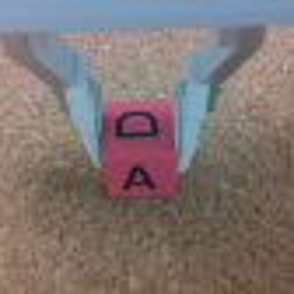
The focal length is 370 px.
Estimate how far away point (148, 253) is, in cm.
17.4
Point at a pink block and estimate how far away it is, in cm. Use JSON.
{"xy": [141, 155], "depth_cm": 17.3}
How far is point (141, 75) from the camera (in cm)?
24.6
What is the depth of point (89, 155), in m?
0.208
